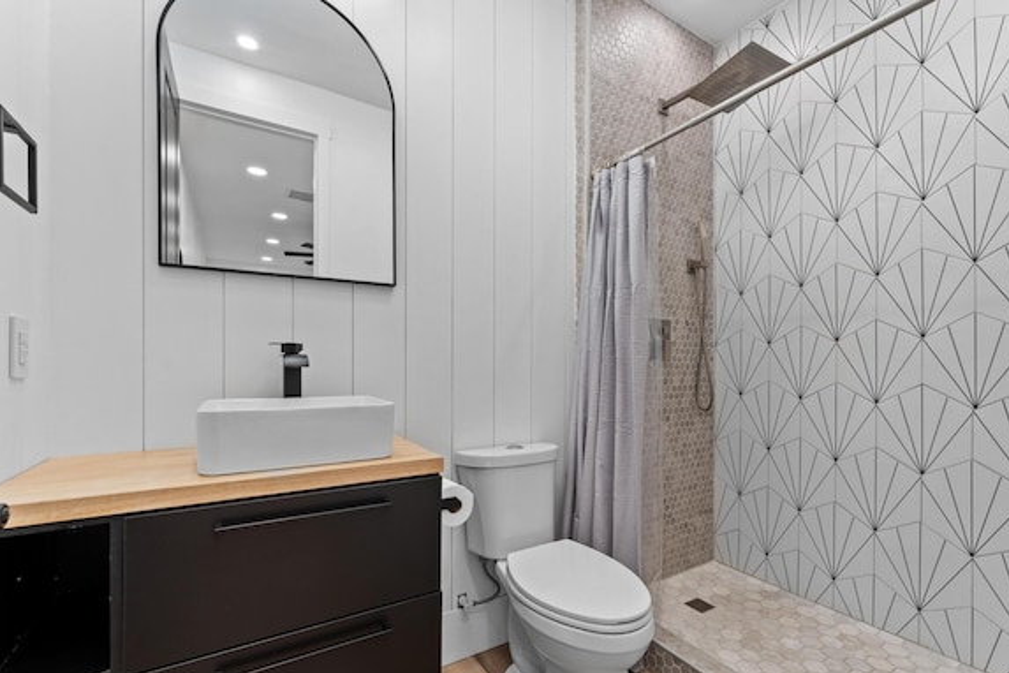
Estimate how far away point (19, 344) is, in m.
1.017
